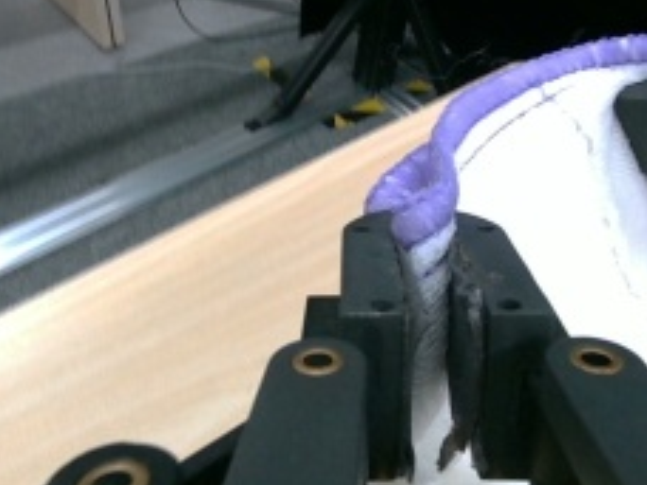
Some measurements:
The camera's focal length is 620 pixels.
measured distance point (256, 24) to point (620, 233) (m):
1.663
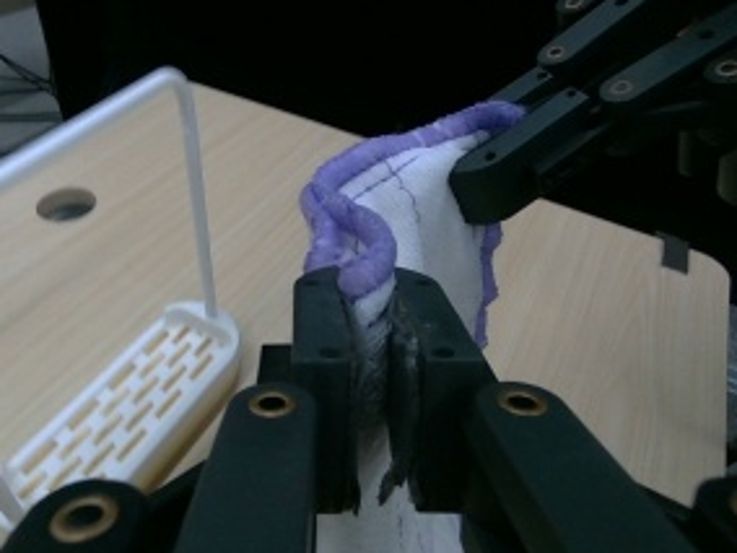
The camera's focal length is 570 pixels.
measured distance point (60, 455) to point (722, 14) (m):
0.336
